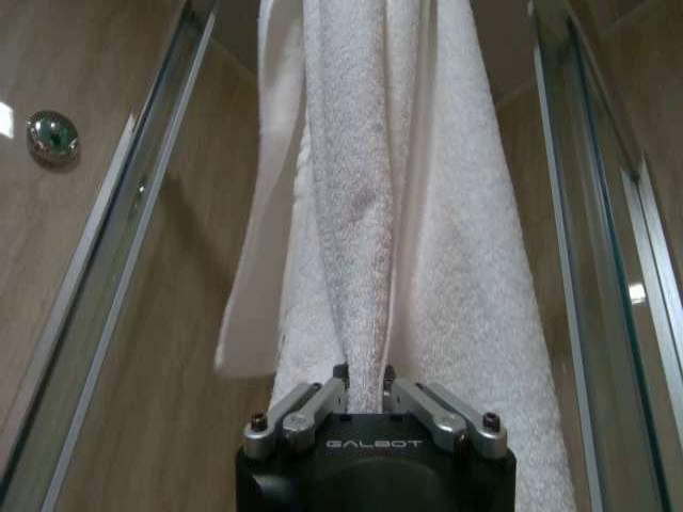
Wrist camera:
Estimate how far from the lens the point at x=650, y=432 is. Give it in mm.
353 millimeters
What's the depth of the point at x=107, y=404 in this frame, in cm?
71.9 centimeters
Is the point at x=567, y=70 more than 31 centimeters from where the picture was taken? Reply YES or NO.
YES
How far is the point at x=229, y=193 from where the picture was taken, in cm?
100.3 centimeters
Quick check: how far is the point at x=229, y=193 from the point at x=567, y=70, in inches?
32.7 inches
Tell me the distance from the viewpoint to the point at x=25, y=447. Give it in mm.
357 millimeters
